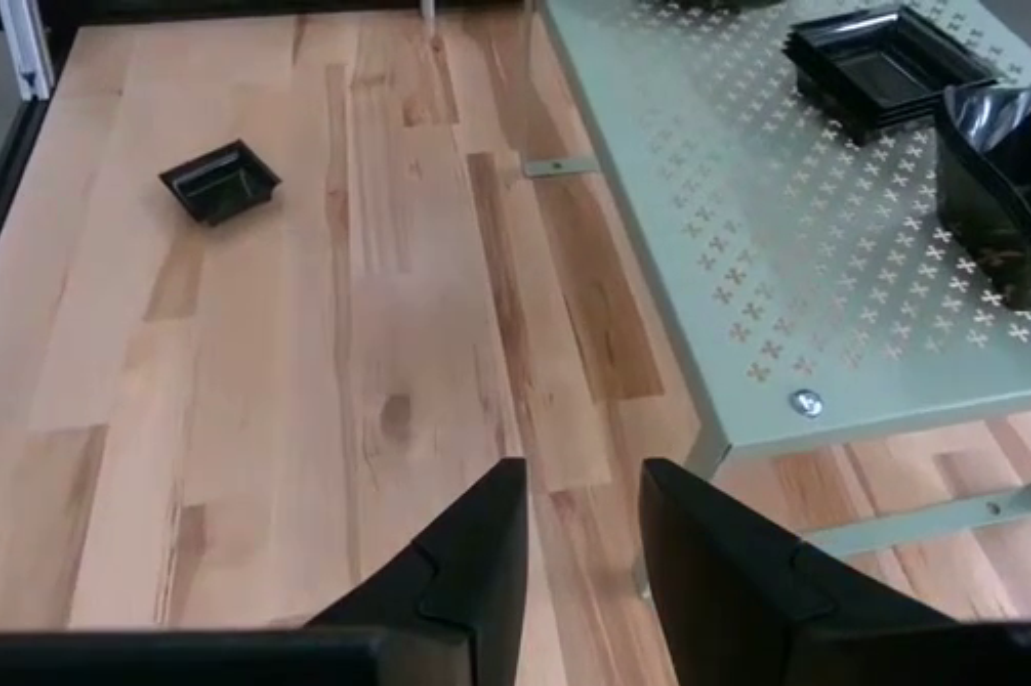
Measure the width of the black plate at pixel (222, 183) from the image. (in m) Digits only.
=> 0.060
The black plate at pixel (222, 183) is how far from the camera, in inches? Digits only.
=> 17.8
